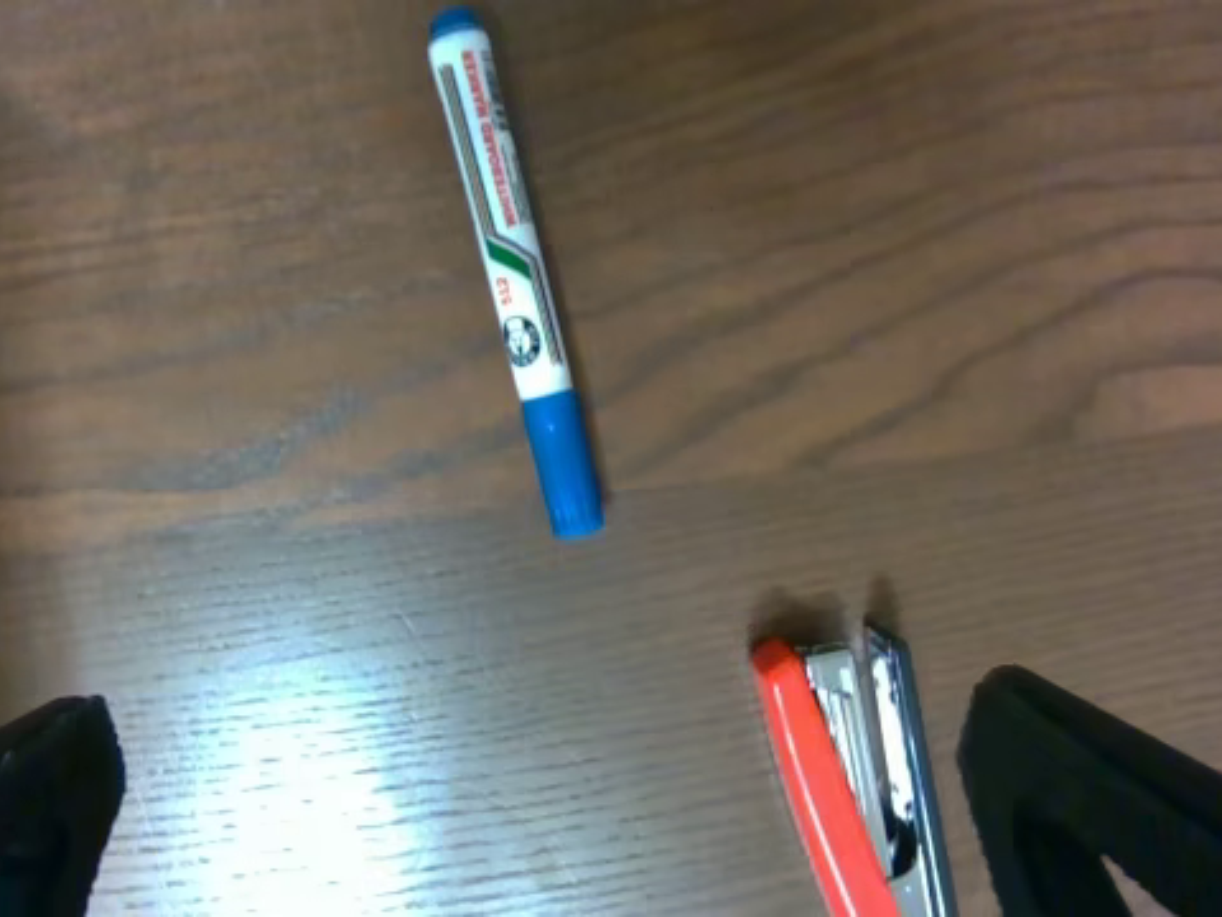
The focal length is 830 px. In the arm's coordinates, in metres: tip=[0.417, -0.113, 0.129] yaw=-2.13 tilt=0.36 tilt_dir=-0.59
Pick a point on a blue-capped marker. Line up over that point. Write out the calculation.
Blue-capped marker: pixel (459, 42)
Going straight down, the gripper lands at: (513, 544)
Offset right in the image ≈ -0.014 m
Offset up in the image ≈ 0.129 m
Image right, in the arm's axes = (cos(yaw), sin(yaw)) = (cos(-2.13), sin(-2.13)) = (-0.531, -0.848)
Image up, in the arm's axes = (-sin(yaw), cos(yaw)) = (0.848, -0.531)
Move = offset right × image right + offset up × image up = -0.014 × (-0.531, -0.848) + 0.129 × (0.848, -0.531) = (0.117, -0.057) m
Goal = tip + move = (0.417, -0.113) + (0.117, -0.057) = (0.534, -0.170) m
Length of the move = √(0.117² + (-0.057)²) = 0.130 m
Lined up before moving (within 0.02 m)? 0.130 ≥ 0.02, so no
